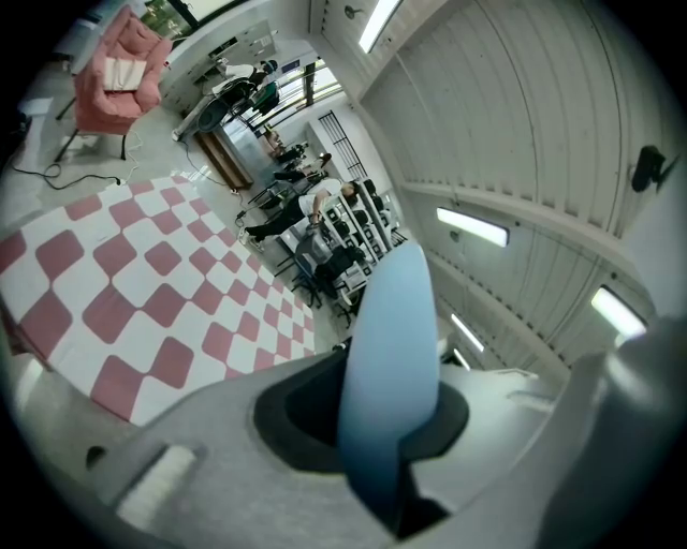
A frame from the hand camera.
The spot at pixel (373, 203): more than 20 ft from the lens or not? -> nope
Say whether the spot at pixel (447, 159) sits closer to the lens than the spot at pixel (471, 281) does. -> yep
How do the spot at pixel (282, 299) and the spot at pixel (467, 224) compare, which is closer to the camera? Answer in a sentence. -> The spot at pixel (282, 299) is closer.
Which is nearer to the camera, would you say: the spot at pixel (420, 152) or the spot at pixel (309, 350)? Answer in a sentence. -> That's the spot at pixel (309, 350).
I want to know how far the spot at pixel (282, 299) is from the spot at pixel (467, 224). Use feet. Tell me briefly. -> Roughly 7.6 ft.
